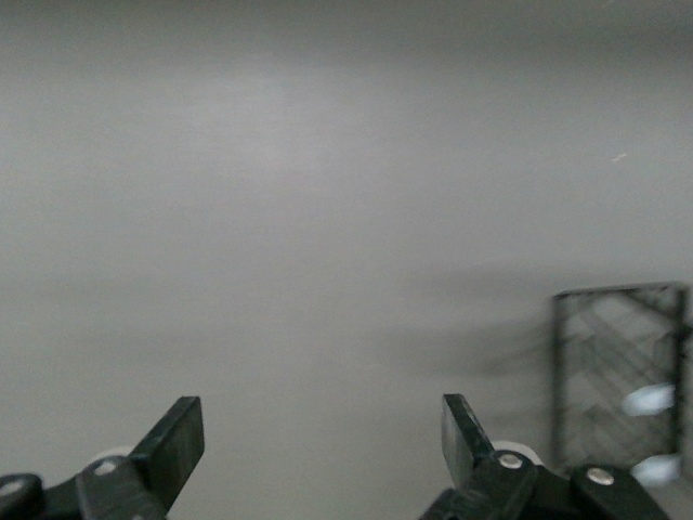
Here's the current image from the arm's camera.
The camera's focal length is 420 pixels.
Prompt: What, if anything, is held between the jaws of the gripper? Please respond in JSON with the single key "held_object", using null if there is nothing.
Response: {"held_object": null}

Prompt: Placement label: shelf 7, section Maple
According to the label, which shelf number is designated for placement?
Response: The label designates shelf 7.

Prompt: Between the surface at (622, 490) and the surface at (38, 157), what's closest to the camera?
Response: Between the surface at (38, 157) and the surface at (622, 490), the nearer to the camera turns out to be the surface at (622, 490).

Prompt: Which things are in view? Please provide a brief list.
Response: Grey surface, dark lattice-like framed object, black gripper fingers

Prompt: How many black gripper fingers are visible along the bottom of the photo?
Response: Two fingers

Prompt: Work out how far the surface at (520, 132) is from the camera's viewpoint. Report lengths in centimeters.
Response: From the viewpoint of this photo, the surface at (520, 132) is 44.4 cm away.

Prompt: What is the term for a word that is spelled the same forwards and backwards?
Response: A palindrome

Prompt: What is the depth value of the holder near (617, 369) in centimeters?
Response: Along the camera's viewing axis, the holder near (617, 369) is 47.9 cm out.

